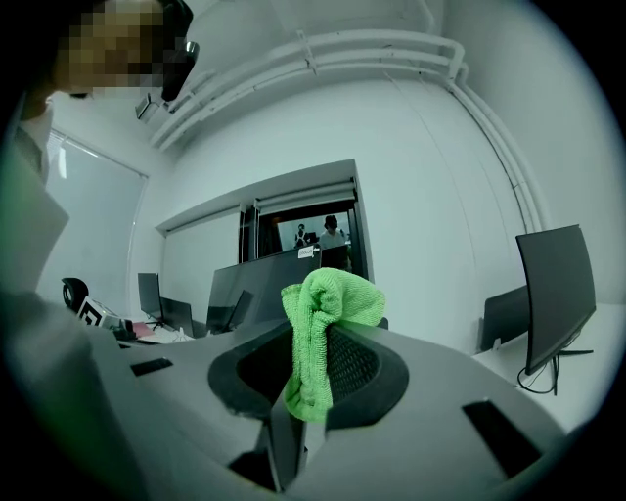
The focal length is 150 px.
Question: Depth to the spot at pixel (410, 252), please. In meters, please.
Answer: 0.575 meters

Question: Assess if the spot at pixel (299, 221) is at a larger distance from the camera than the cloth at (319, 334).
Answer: yes

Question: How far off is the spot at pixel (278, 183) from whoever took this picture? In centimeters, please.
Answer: 89.7 centimeters

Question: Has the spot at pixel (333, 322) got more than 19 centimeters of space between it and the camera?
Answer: no

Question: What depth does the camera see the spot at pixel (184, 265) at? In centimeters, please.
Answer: 115.3 centimeters

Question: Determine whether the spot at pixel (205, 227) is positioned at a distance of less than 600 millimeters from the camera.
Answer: no

